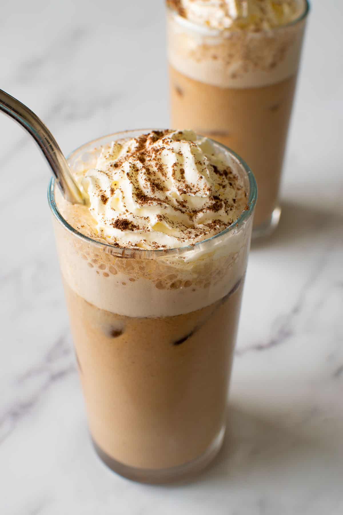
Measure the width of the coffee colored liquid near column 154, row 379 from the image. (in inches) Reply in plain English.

Looks like 2.9 inches.

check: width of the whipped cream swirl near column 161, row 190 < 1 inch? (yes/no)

No

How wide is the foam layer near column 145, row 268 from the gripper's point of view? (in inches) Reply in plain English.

Looks like 2.9 inches.

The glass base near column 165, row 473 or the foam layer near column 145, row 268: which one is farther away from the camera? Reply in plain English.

My answer is the glass base.

